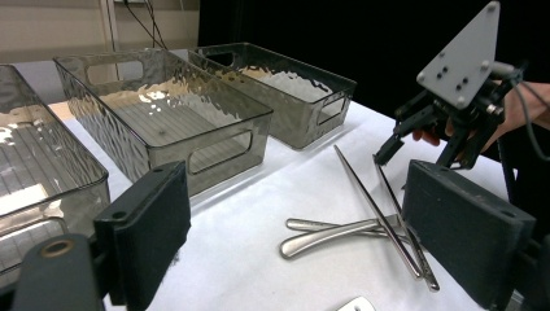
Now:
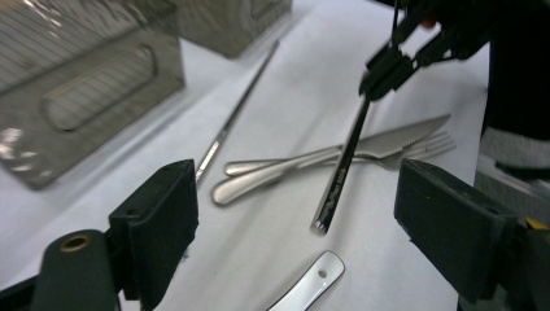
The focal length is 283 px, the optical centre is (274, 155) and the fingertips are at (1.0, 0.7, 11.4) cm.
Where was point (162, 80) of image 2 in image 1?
[249, 155]
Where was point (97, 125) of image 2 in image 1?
[208, 173]
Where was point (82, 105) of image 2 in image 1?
[200, 160]
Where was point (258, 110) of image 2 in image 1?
[314, 187]
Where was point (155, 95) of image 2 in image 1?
[243, 164]
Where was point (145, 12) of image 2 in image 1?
[252, 110]
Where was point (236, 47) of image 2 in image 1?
[302, 142]
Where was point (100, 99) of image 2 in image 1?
[212, 158]
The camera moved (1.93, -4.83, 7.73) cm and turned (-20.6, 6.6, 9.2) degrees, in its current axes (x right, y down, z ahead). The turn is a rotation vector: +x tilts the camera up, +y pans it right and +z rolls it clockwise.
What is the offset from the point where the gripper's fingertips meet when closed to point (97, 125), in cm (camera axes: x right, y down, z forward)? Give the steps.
In image 1: (208, 173)
Lens distortion: small
Corrected for the turn = (208, 173) rotated by (20.6, -6.6, -9.2) degrees = (165, 82)
Shift in x = 165 - 97 = 68 px
Pixels from centre = 165 - 274 = -109 px
Depth = (focal length * move right - pixels from centre * move ahead) / shift = (283 * 1.93 - (-109) * 7.73) / 68 = (546.19 - (-842.57)) / 68 = 1388.76 / 68 = 20.4 cm
Right of the camera = (x - centre x) * depth / focal length = (97 - 274) * 20.4 / 283 = -12.8 cm
Down from the camera = (y - centre y) * depth / focal length = (125 - 155) * 20.4 / 283 = -2.2 cm
From the fingertips = (right, down, depth) - fingertips = (-12.8, -2.2, 20.4) - (1.0, 0.7, 11.4) = (-13.8, -2.9, 9.0) cm
Between the fingers? no
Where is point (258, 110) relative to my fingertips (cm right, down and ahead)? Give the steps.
In image 1: (314, 187)
Lens distortion: small
Corrected for the turn = (314, 187) rotated by (20.6, -6.6, -9.2) degrees = (278, 80)
Shift in y = 80 - 110 = -30 px
Pixels from centre = 80 - 155 = -75 px
Depth = (focal length * move down - pixels from centre * move ahead) / shift = (283 * (-4.83) - (-75) * 7.73) / (-30) = (-1366.89 - (-579.75)) / (-30) = -787.14 / (-30) = 26.2 cm
Right of the camera = (x - centre x) * depth / focal length = (258 - 274) * 26.2 / 283 = -1.5 cm
Down from the camera = (y - centre y) * depth / focal length = (110 - 155) * 26.2 / 283 = -4.2 cm
From the fingertips = (right, down, depth) - fingertips = (-1.5, -4.2, 26.2) - (1.0, 0.7, 11.4) = (-2.5, -4.9, 14.8) cm
Between the fingers? no
